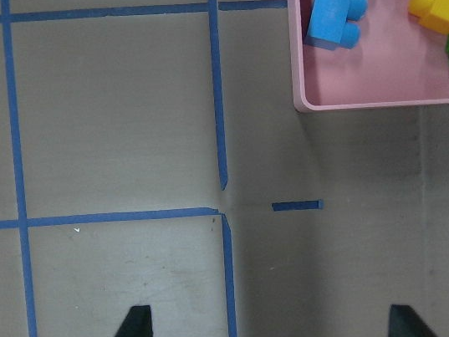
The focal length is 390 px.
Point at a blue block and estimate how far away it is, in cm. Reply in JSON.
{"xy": [339, 2], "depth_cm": 42.3}
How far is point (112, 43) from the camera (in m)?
0.45
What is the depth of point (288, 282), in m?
0.47
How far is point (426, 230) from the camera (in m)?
0.47
